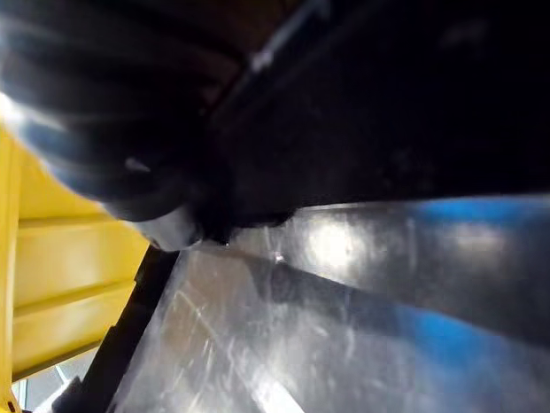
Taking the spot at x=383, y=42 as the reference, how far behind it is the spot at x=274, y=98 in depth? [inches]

1 in

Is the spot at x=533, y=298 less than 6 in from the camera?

yes

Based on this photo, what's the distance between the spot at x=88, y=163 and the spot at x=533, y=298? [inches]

6 in

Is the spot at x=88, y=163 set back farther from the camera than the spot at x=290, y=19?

yes

